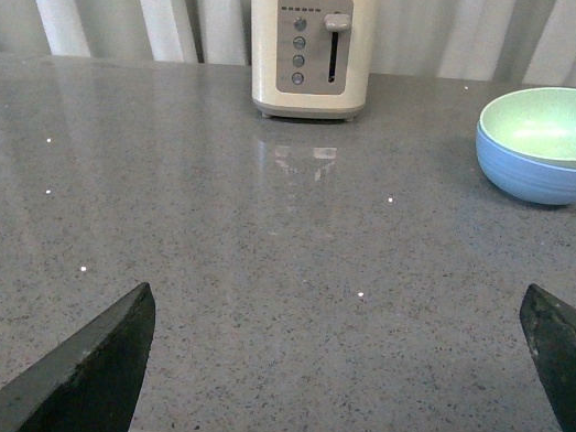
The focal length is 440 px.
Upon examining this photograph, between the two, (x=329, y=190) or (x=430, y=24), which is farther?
(x=430, y=24)

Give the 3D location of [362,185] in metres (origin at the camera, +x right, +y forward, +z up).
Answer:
(0.075, 0.442, 0.031)

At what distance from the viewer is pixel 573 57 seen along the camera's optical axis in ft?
2.38

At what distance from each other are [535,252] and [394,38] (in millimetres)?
513

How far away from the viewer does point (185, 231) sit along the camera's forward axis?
0.37 metres

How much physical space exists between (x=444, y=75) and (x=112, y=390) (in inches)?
31.85

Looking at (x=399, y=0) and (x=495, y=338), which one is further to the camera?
(x=399, y=0)

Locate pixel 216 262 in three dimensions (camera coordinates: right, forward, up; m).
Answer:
(-0.054, 0.336, -0.036)

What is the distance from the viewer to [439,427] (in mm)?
231

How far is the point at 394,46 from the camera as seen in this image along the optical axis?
754 millimetres

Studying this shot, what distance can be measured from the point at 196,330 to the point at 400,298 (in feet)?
0.46

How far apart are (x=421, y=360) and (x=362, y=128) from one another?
362mm

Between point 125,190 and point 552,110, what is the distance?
0.44m

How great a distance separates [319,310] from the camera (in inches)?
11.72

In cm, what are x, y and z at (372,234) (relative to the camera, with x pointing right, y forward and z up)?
(7.2, 37.3, -1.5)

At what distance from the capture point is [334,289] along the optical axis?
0.32 meters

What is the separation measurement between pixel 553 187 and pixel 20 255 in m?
0.44

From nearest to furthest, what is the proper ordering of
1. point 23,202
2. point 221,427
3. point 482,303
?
point 221,427 → point 482,303 → point 23,202

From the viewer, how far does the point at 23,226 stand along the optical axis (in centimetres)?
36.7

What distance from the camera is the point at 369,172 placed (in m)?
0.47

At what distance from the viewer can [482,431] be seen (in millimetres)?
229

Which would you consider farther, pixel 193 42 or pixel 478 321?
pixel 193 42

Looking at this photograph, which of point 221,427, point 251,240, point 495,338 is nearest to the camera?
point 221,427
